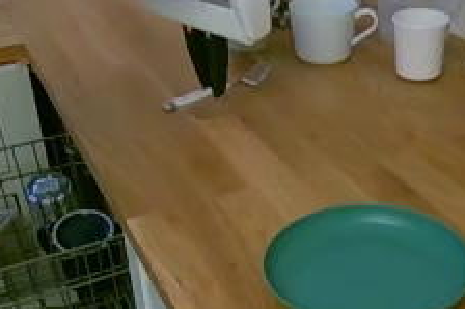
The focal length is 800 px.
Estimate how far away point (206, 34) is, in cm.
100.0
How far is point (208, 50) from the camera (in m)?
1.014
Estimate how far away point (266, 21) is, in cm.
95.0
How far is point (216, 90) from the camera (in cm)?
105.2
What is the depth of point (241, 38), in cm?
95.0
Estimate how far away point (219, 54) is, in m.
1.018
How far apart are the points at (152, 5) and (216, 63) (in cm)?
11.2
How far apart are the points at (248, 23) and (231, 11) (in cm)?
2.8
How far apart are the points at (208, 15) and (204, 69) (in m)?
0.092
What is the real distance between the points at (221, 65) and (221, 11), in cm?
9.7
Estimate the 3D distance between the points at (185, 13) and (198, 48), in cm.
5.0
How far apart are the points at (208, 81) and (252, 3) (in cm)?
16.5
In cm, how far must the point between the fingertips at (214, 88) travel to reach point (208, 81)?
1.4
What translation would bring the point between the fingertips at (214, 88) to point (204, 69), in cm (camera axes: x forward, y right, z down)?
-2.4, -1.0, -2.0
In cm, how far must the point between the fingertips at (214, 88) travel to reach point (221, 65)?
4.3
